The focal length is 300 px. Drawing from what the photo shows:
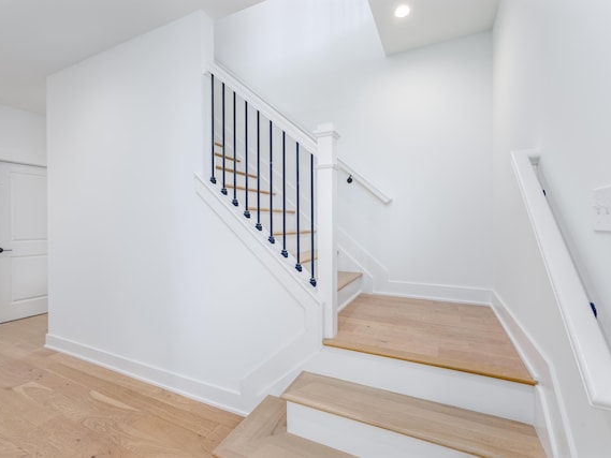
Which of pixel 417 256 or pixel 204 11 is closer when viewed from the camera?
pixel 204 11

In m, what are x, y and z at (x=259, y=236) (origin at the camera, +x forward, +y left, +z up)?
(1.78, 0.28, -0.05)

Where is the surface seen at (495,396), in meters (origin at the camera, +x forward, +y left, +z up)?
(1.27, -0.81, -0.71)

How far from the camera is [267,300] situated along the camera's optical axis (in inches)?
69.5

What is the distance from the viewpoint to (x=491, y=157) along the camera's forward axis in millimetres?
2235

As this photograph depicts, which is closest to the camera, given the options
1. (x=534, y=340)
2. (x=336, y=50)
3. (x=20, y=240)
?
(x=534, y=340)

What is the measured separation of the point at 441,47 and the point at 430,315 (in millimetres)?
2060

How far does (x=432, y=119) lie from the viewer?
7.85ft

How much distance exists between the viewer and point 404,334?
167 cm

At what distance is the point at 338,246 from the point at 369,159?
32.4 inches

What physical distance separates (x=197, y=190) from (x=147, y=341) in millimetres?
1214

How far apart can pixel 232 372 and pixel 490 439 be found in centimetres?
141

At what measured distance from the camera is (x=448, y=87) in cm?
234

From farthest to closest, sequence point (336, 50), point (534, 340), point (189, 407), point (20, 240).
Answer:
1. point (20, 240)
2. point (336, 50)
3. point (189, 407)
4. point (534, 340)

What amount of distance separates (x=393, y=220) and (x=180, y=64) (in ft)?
6.57

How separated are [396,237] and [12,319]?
4.53m

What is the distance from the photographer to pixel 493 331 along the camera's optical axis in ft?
5.67

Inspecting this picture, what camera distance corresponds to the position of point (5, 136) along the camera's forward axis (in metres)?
3.46

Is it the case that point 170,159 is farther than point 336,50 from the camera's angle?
No

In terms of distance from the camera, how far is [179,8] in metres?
1.97

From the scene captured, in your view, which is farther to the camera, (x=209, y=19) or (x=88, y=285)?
(x=88, y=285)

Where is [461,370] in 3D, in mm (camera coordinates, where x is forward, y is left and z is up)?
(1307, -681, -621)

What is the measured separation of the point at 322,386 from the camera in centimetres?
146
